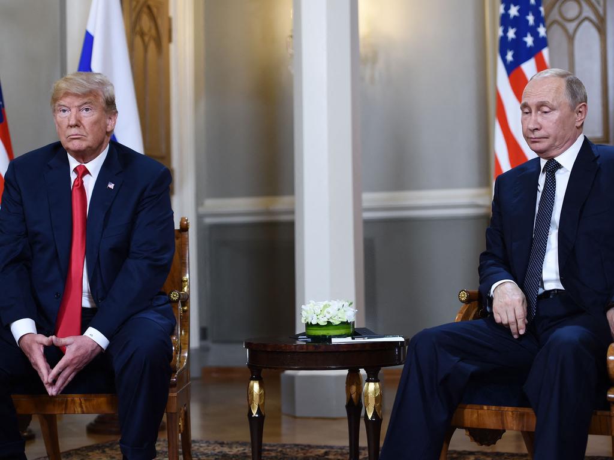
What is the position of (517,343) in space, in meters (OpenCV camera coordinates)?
(0.63, 0.34, 2.48)

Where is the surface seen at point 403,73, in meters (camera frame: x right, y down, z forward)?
(0.65, -1.06, 5.63)

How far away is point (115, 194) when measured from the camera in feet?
8.95

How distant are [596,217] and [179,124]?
408 centimetres

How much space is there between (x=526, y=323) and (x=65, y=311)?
1423mm

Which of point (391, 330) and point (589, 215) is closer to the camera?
point (589, 215)

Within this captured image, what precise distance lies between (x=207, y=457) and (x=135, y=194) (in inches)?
51.8

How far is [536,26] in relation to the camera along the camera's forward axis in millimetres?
4594

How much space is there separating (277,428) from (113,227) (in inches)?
73.5

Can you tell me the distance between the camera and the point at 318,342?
8.91 ft

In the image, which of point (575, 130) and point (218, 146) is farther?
point (218, 146)

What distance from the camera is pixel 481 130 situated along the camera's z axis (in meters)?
5.48

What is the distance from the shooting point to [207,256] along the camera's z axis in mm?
6180

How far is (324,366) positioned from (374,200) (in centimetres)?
307

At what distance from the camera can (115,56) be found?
4301 millimetres

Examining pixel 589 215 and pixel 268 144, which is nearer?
pixel 589 215

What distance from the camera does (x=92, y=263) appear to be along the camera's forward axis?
8.70 feet

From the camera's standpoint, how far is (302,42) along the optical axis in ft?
14.7

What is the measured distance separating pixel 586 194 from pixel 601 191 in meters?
0.04

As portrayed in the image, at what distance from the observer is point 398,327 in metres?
5.61

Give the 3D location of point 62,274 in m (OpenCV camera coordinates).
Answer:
(-0.78, 0.14, 2.65)
